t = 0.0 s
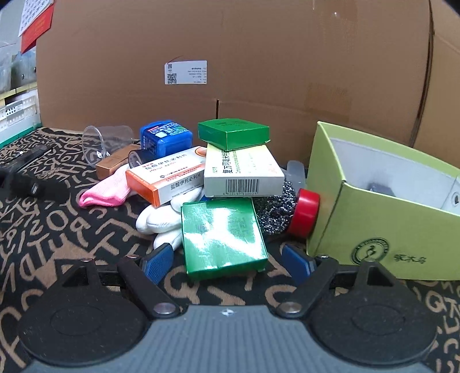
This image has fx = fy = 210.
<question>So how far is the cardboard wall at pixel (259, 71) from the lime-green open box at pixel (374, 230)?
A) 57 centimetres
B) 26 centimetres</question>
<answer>B)</answer>
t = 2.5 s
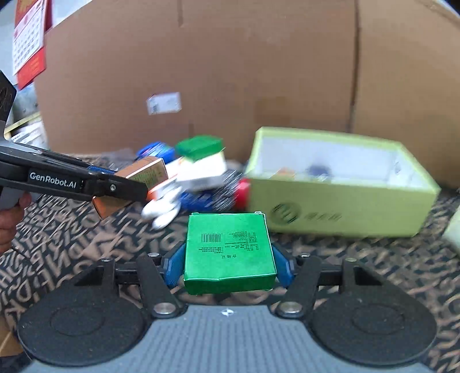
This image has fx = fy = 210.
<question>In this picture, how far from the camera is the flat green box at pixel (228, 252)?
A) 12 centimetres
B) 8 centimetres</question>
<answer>A)</answer>
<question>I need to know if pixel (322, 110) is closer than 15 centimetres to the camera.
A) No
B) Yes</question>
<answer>A)</answer>
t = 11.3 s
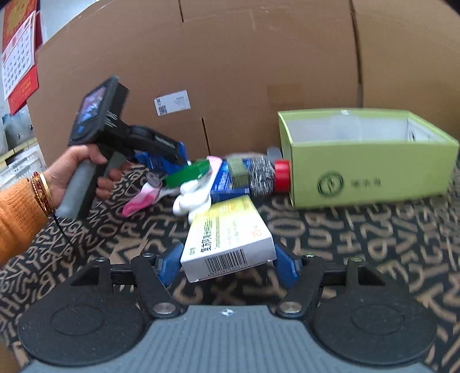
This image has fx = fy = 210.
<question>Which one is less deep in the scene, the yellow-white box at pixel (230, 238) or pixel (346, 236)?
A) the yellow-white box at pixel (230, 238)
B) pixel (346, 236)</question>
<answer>A)</answer>
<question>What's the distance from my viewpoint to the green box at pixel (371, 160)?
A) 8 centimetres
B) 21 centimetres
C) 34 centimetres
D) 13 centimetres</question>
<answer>B)</answer>
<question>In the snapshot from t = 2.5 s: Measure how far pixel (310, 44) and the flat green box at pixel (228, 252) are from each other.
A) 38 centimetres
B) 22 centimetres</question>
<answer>A)</answer>
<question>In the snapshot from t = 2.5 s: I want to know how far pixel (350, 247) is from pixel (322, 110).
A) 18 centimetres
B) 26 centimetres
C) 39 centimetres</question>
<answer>B)</answer>
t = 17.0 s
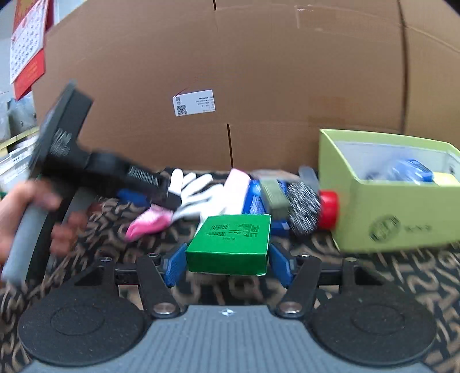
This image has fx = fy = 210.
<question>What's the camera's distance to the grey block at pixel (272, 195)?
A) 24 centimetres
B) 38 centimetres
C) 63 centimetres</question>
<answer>A)</answer>
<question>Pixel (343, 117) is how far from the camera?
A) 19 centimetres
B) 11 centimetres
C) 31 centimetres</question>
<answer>C)</answer>
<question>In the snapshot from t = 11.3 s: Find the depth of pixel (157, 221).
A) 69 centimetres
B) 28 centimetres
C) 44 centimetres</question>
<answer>B)</answer>
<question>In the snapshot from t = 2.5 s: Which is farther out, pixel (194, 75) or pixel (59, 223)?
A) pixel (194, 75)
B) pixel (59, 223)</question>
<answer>A)</answer>
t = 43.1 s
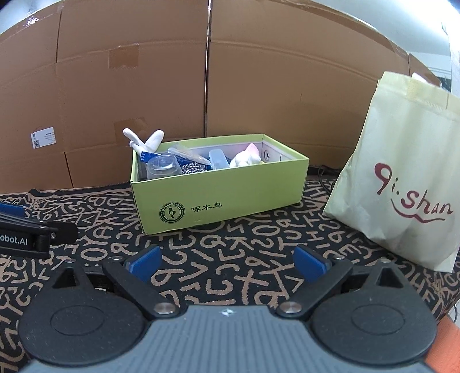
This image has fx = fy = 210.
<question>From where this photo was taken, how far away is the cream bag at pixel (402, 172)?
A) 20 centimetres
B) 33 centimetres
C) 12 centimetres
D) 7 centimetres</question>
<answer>A)</answer>
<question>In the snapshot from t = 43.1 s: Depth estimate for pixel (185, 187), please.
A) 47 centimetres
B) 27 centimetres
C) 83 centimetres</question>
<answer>B)</answer>
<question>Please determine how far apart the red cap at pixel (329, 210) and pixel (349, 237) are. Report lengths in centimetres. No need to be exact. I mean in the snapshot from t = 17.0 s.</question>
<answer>4 centimetres.</answer>
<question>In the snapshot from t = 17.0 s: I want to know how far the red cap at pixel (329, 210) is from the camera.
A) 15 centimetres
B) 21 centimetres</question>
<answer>B)</answer>
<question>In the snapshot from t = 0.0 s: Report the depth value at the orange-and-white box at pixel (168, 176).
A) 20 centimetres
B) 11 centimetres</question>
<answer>A)</answer>
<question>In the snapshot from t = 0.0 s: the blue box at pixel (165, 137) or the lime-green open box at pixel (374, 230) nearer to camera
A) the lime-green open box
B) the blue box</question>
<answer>A)</answer>
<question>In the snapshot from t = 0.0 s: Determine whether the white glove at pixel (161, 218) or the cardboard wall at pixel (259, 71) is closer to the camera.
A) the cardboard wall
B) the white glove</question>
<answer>B)</answer>
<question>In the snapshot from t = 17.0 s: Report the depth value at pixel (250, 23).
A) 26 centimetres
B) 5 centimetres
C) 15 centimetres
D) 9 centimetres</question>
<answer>A)</answer>
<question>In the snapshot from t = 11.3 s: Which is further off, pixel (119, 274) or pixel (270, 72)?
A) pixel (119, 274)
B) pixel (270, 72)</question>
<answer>B)</answer>
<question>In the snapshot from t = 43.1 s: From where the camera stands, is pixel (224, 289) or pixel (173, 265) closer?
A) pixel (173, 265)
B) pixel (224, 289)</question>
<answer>B)</answer>
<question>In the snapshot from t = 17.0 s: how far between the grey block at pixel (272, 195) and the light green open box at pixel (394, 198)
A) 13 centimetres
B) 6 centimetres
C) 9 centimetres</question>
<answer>A)</answer>
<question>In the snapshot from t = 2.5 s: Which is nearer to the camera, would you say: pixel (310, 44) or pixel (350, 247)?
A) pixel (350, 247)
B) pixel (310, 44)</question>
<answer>A)</answer>
